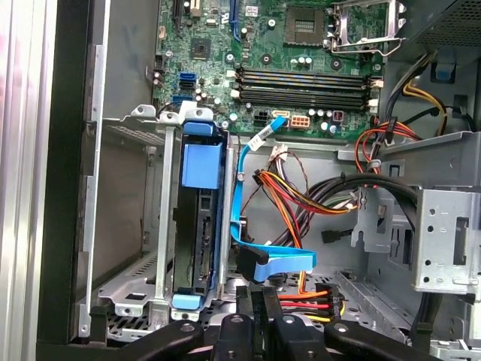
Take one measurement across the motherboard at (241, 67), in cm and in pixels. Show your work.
True size ~ 24.6 cm
Edge pixels: (155, 64), (382, 72)
Size in the image = sqrt((382 - 155)**2 + (72 - 64)**2) = 227 px
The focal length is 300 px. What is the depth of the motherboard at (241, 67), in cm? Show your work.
Distance = focal length * true size / size in the image = 300 * 24.6 / 227 = 32.5 cm
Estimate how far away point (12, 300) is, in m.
0.349
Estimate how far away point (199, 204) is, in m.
0.189
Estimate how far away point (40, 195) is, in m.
0.347
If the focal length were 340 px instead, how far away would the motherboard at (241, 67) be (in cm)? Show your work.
Distance = focal length * true size / size in the image = 340 * 24.6 / 227 = 36.8 cm
